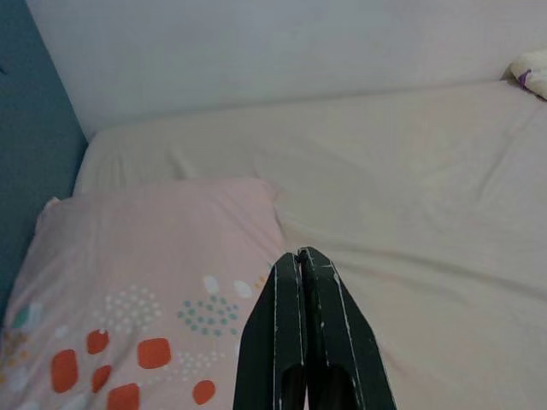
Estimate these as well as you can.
Operator: Need depth of the point at (232,207) from the camera. I need it in mm. Tell me briefly.
Robot: 511mm, roughly.
Operator: What's the z-distance of the point at (268,229) from the camera, in mm? Tell me briefly.
Robot: I'd say 514mm.
Operator: Along the viewing direction, how far away is the point at (398,17), in mm? Tell me briefly.
Robot: About 863mm.
